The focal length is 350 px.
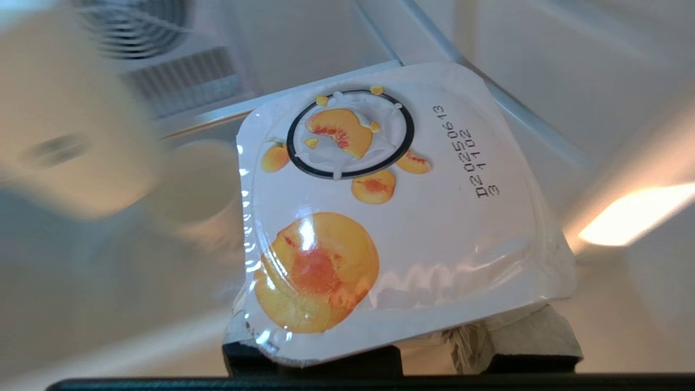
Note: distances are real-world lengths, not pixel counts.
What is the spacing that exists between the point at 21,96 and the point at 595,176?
0.597 feet

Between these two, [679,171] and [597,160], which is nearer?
[679,171]

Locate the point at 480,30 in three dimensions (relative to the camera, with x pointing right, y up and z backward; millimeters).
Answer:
(49, 62, -130)

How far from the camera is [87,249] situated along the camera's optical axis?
16.9 centimetres

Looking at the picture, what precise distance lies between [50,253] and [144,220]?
45 millimetres

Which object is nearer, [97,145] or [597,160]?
[597,160]

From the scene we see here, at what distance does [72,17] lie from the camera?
11.2cm

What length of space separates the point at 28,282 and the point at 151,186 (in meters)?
0.068

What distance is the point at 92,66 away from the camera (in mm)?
123

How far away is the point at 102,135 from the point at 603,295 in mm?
194

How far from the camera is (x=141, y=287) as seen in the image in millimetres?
155

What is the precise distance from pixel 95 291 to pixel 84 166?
5.6 centimetres

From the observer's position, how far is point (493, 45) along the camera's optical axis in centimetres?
12.7

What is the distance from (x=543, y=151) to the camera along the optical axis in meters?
0.124

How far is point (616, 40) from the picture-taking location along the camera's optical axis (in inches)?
3.35

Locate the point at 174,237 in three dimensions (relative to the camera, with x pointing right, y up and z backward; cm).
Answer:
(-8.5, -2.0, -17.1)

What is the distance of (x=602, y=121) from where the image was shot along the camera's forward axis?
97 millimetres

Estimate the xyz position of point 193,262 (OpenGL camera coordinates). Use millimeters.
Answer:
(-72, -30, -163)

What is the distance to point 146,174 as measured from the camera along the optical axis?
169mm

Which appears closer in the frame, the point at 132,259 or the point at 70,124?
the point at 70,124

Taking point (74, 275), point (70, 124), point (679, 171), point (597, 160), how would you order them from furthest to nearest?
point (74, 275) > point (70, 124) > point (597, 160) > point (679, 171)

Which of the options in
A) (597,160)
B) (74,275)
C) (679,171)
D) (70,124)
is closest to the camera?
(679,171)
